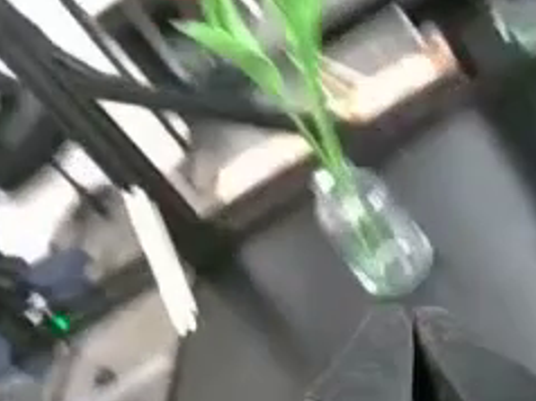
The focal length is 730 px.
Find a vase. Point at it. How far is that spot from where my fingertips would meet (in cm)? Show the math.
Where the fingertips would meet: at (425, 338), depth ≈ 10.9 cm
Vase: at (372, 230), depth ≈ 53.1 cm
Ahead = object depth - fingertip depth = 53.1 - 10.9 = 42.2 cm
Right of the fingertips ≈ 0.2 cm
Down from the fingertips ≈ -0.6 cm
Distance = √(ahead² + right² + down²) = √(42.2² + 0.2² + (-0.6)²) = 42.2 cm
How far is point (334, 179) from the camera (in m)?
0.528
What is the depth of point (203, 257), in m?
0.781
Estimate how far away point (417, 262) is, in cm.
55.5
